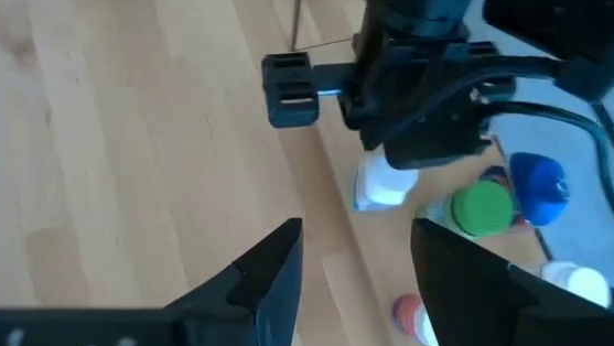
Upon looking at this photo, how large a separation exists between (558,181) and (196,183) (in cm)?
36.2

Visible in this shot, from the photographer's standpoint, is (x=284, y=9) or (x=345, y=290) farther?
(x=284, y=9)

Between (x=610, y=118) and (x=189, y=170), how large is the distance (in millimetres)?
1753

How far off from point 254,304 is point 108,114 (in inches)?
16.88

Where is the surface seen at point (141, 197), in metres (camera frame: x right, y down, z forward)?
(-0.181, 0.027, 0.396)

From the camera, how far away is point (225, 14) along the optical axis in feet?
1.543

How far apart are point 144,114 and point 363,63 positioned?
29.8 centimetres

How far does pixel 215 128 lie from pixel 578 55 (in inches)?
14.27

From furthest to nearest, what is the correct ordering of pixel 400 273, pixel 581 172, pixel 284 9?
pixel 581 172, pixel 284 9, pixel 400 273

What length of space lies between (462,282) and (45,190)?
1.450ft

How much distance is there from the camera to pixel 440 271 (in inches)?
3.27

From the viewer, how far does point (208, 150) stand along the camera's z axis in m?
0.419

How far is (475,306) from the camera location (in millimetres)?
69

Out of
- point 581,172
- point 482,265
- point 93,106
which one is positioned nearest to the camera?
point 482,265

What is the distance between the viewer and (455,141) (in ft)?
0.650

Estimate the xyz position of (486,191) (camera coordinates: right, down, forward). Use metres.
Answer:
(0.151, 0.015, 0.291)

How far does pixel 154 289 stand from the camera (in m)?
0.373

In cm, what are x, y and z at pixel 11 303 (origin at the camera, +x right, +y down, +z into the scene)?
(-28.9, 12.8, 35.5)

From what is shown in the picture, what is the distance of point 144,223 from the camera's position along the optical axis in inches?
15.33

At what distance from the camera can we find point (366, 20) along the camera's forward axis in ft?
0.683

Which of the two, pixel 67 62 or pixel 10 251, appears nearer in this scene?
pixel 10 251

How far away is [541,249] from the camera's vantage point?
38.2 centimetres

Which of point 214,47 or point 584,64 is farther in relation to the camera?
point 214,47
